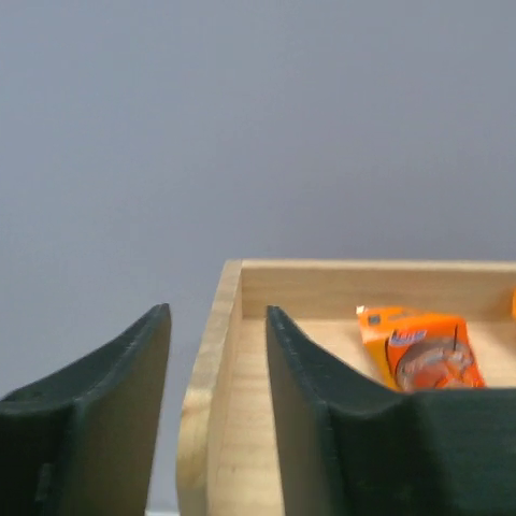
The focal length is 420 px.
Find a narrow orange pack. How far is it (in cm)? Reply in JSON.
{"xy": [420, 349], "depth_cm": 26.2}
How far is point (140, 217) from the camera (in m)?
0.47
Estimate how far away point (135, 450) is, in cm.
9.7
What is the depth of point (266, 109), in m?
0.42
